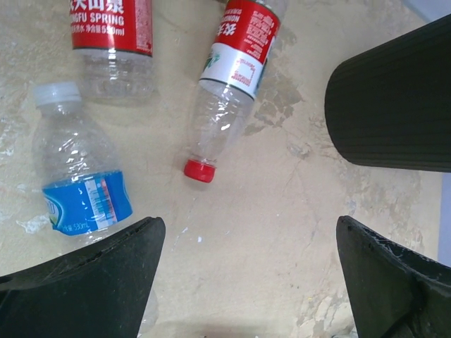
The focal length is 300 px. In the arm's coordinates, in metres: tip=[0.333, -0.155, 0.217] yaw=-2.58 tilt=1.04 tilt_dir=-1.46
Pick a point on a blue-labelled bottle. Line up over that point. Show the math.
Blue-labelled bottle: at (76, 160)
Spot straight below the gripper: (135, 201)
Gap right in the picture ≈ -0.059 m
Gap up in the picture ≈ 0.035 m
Picture right, in the arm's axes = (cos(yaw), sin(yaw)) = (cos(-2.58), sin(-2.58)) = (-0.846, -0.533)
Picture up, in the arm's axes = (-sin(yaw), cos(yaw)) = (0.533, -0.846)
Move = gap right × picture right + gap up × picture up = -0.059 × (-0.846, -0.533) + 0.035 × (0.533, -0.846) = (0.069, 0.002) m
Target = tip + move = (0.333, -0.155) + (0.069, 0.002) = (0.402, -0.153) m
Distance to move = √(0.069² + 0.002²) = 0.069 m
Lined up before the move (within 0.02 m)? 0.069 ≥ 0.02, so no
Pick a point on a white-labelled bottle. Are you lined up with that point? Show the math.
White-labelled bottle: at (230, 82)
Spot straight below the gripper: (135, 201)
Gap right in the picture ≈ 0.068 m
Gap up in the picture ≈ 0.120 m
Picture right, in the arm's axes = (cos(yaw), sin(yaw)) = (cos(-2.58), sin(-2.58)) = (-0.846, -0.533)
Picture up, in the arm's axes = (-sin(yaw), cos(yaw)) = (0.533, -0.846)
Move = gap right × picture right + gap up × picture up = 0.068 × (-0.846, -0.533) + 0.120 × (0.533, -0.846) = (0.006, -0.138) m
Target = tip + move = (0.333, -0.155) + (0.006, -0.138) = (0.339, -0.293) m
Distance to move = √(0.006² + (-0.138)²) = 0.138 m
Lined up (within 0.02 m)? 0.138 ≥ 0.02, so no
